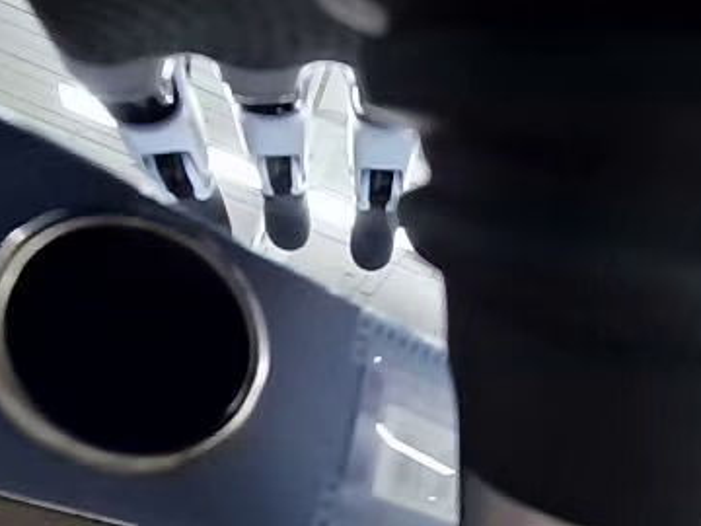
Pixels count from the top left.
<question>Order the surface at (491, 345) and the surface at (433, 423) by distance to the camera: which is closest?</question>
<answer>Closer: the surface at (491, 345)</answer>
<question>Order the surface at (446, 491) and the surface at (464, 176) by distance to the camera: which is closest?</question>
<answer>Closer: the surface at (464, 176)</answer>
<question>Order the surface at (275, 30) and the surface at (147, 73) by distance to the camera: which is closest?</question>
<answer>Closer: the surface at (275, 30)</answer>
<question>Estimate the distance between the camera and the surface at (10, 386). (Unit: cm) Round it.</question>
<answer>About 9 cm from the camera.</answer>
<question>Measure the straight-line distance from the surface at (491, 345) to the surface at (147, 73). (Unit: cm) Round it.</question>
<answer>approx 7 cm</answer>
